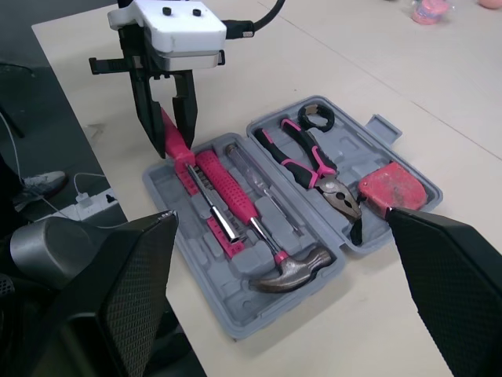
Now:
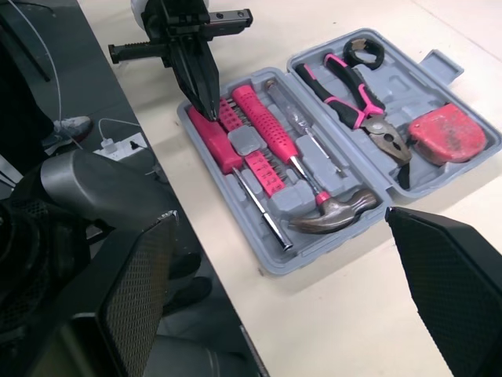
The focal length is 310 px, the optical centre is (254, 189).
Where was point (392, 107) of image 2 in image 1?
[343, 166]
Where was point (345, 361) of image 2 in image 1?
out of view
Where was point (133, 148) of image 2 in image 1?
[109, 201]
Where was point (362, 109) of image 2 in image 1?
[316, 170]
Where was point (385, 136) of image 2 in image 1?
[337, 194]
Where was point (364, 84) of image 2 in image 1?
[317, 146]
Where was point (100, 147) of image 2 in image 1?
[75, 201]
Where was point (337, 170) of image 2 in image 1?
[294, 229]
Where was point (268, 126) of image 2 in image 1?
[229, 189]
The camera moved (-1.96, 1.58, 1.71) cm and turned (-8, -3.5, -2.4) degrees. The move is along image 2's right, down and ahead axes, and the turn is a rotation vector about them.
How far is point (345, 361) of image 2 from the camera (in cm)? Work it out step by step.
Match in image 1: out of view, so can't triangulate
Depth ≈ 22.4 cm
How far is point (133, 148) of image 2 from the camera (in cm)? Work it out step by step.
Match in image 1: (109, 201)
Lens distortion: small
With the camera's turn undone = (109, 201) rotated by (8, 3.5, 2.4) degrees = (131, 152)
Disparity in y = 152 - 148 = 4 px, too small to triangulate
Depth ≈ 114.4 cm
